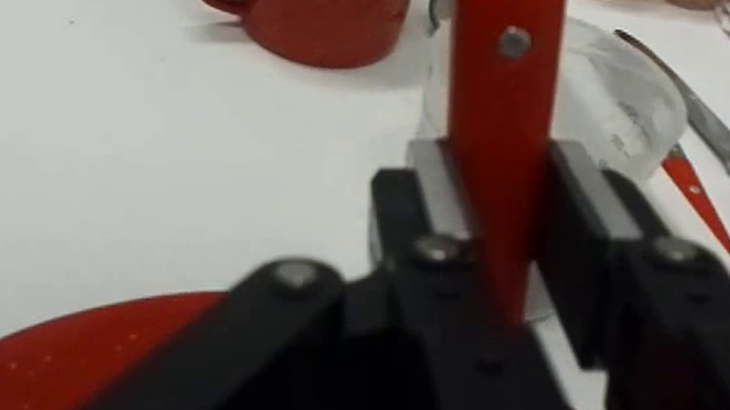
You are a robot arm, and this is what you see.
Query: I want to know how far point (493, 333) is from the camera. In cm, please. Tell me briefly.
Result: The camera is 10.7cm from point (493, 333).
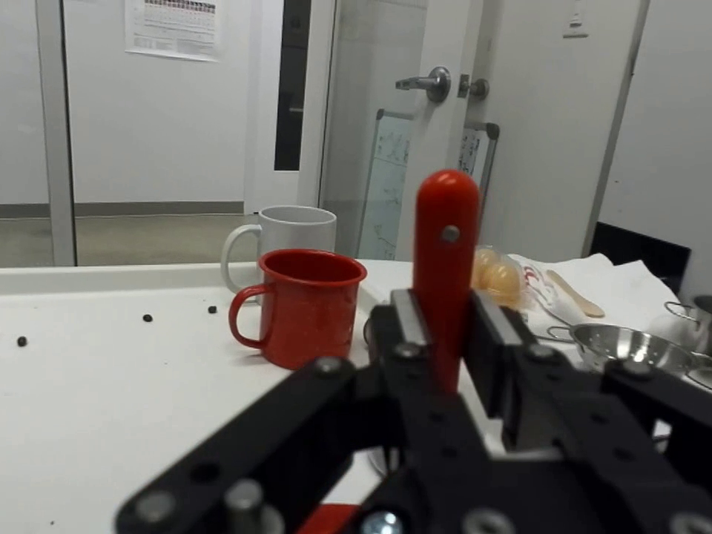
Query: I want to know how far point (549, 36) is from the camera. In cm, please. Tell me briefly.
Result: The camera is 121.2cm from point (549, 36).
